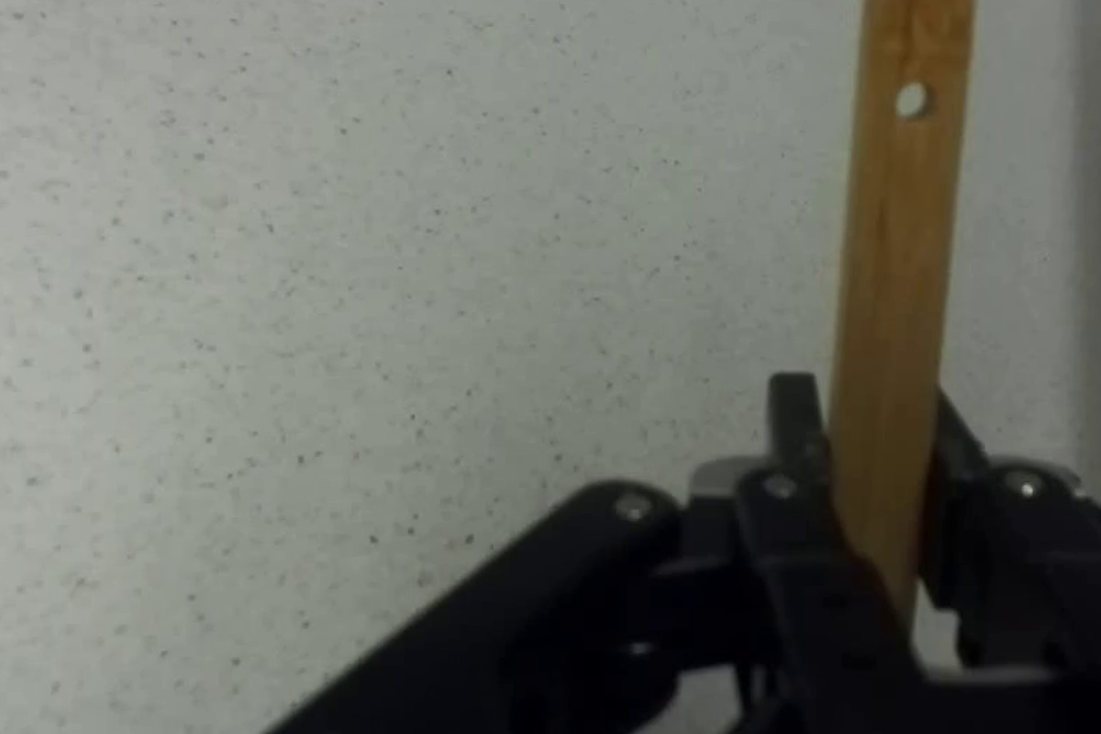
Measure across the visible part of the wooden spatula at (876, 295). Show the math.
Real size ≈ 1.4 cm
Edge pixels: (839, 292), (946, 301)
Size in pixels = √((946 − 839)² + (301 − 292)²) = 107 px
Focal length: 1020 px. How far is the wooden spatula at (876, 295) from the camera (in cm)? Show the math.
Depth = focal length × real size / size in pixels = 1020 × 1.4 / 107 = 13.3 cm
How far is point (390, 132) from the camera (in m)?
0.328
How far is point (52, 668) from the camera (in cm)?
23.2
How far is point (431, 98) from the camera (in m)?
0.341
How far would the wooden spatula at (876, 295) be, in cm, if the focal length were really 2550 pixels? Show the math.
Depth = focal length × real size / size in pixels = 2550 × 1.4 / 107 = 33.4 cm
